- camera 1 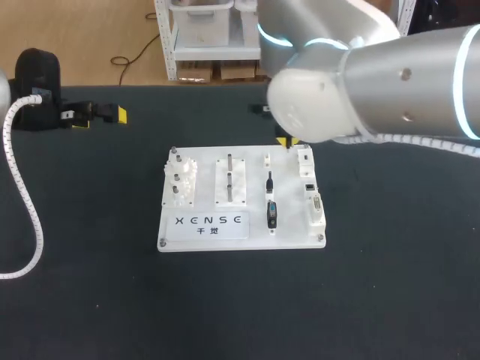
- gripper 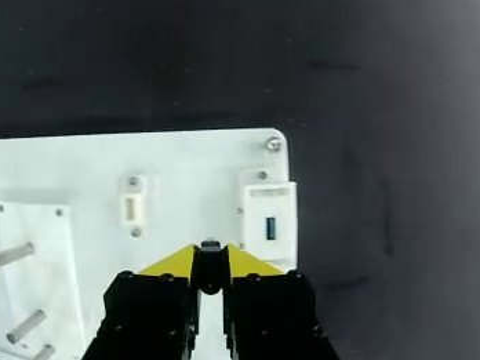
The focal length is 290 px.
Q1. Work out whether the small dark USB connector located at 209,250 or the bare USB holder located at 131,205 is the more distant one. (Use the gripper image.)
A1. bare USB holder

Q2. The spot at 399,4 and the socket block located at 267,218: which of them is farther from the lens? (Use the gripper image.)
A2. spot at 399,4

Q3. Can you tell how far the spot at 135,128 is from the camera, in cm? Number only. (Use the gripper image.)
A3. 17.5

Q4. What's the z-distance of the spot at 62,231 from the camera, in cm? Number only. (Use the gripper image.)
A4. 15.7

